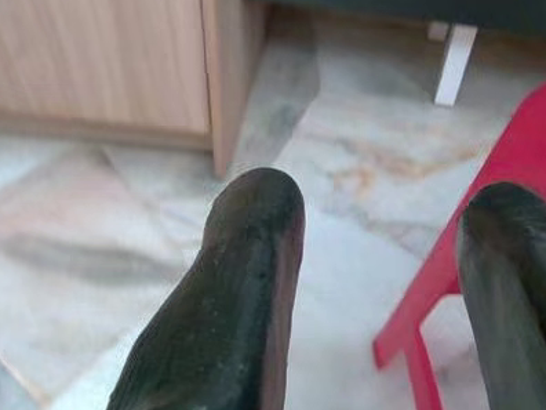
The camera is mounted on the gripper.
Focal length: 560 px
[request] Point <14, 383> nearer to the lens than point <51, 245>?
(A) No (B) Yes
[reply] B
